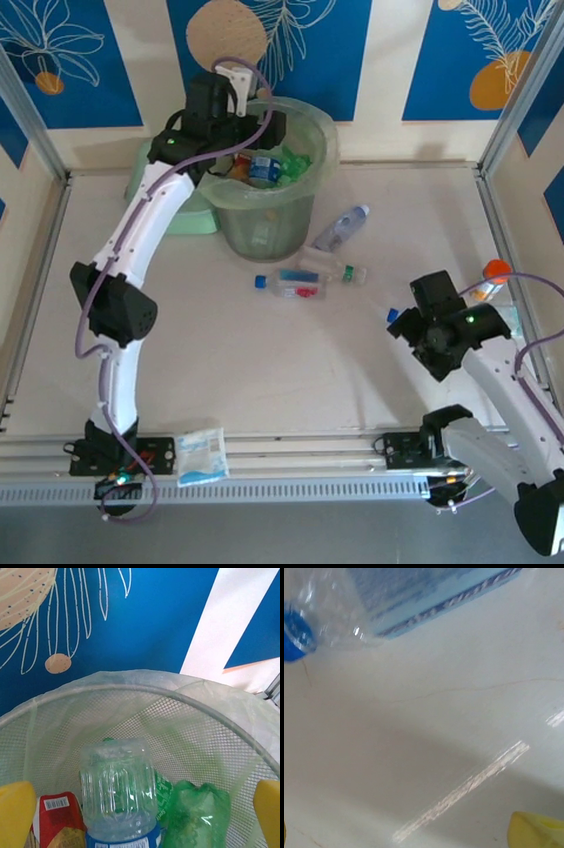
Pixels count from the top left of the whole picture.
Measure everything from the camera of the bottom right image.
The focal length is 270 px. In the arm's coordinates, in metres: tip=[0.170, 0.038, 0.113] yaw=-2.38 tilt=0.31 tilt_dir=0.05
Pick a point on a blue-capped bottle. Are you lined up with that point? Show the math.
Blue-capped bottle: at (382, 599)
Where the gripper would land: (430, 739)
Gap right in the picture: about -0.018 m
Gap up in the picture: about 0.081 m
Picture right, in the arm's axes = (cos(yaw), sin(yaw)) = (cos(-2.38), sin(-2.38)) = (-0.724, -0.690)
Picture up, in the arm's axes = (-sin(yaw), cos(yaw)) = (0.690, -0.724)
Move = gap right * picture right + gap up * picture up = -0.018 * (-0.724, -0.690) + 0.081 * (0.690, -0.724) = (0.069, -0.046) m
New position = tip + move = (0.170, 0.038) + (0.069, -0.046) = (0.239, -0.008) m
Length of the move = sqrt(0.069^2 + (-0.046)^2) = 0.083 m
Lined up (within 0.02 m)? 0.083 >= 0.02, so no
